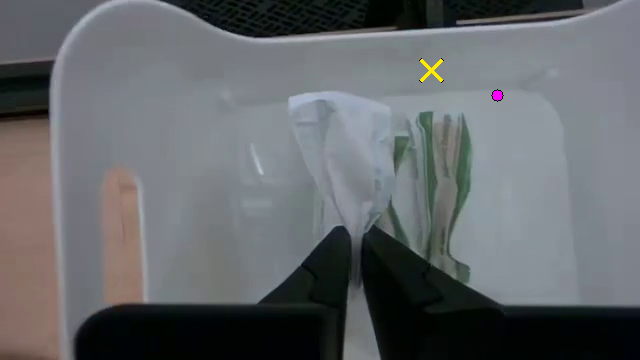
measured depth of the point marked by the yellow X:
0.139 m
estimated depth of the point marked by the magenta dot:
0.155 m
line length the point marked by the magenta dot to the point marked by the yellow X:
0.042 m
